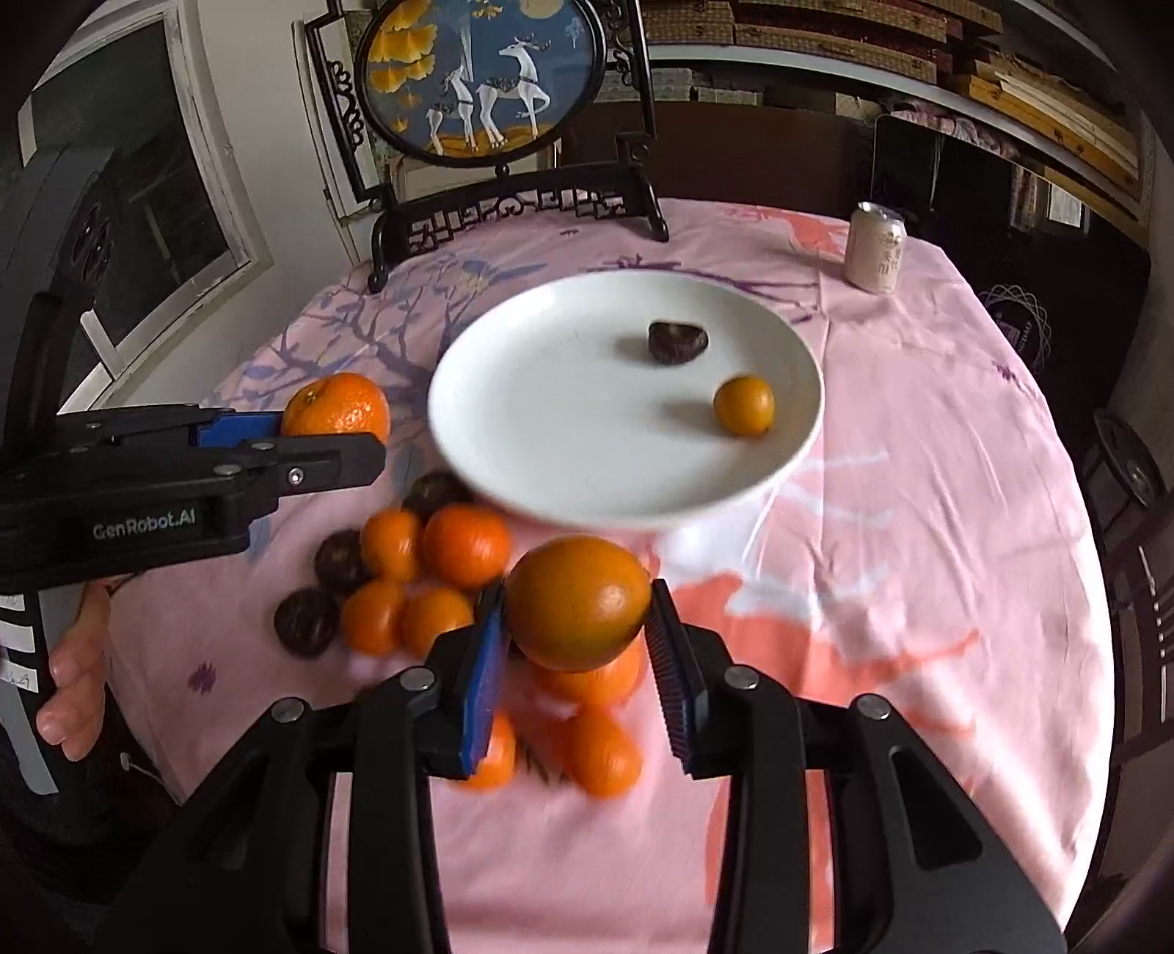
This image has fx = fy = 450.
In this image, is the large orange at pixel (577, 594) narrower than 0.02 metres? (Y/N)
N
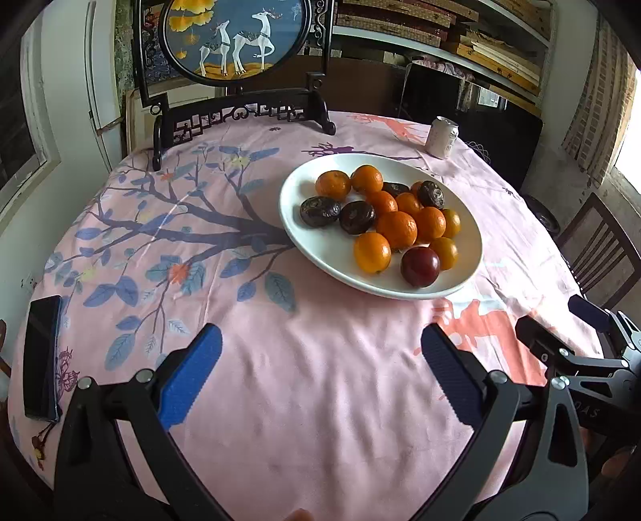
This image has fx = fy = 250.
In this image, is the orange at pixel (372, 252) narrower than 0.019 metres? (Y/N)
N
